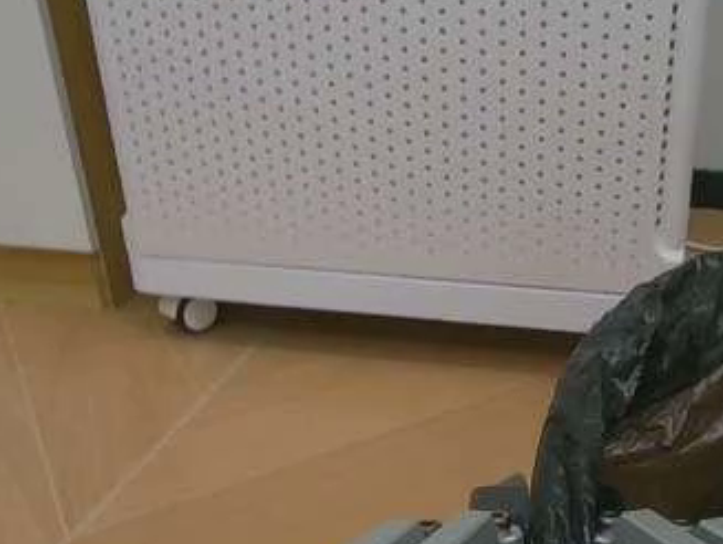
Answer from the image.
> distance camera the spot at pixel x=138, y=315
1.04m.
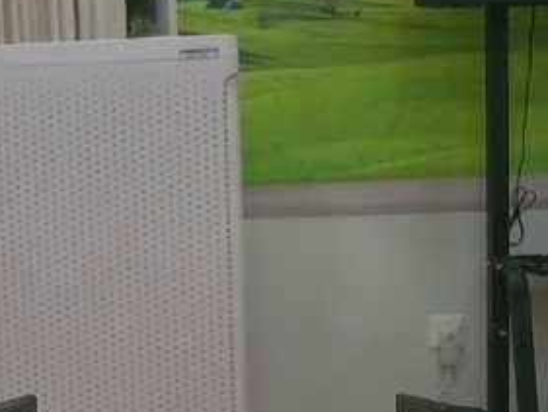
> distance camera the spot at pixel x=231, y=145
1.43m.
